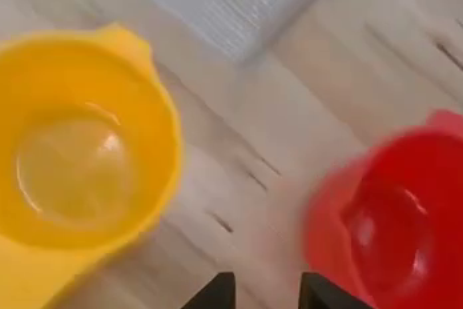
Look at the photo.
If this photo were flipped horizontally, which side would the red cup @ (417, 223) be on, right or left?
Left.
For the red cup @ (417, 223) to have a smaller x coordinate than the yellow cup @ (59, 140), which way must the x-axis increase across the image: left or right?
Left.
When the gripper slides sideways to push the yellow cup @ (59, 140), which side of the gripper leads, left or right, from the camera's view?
Left.
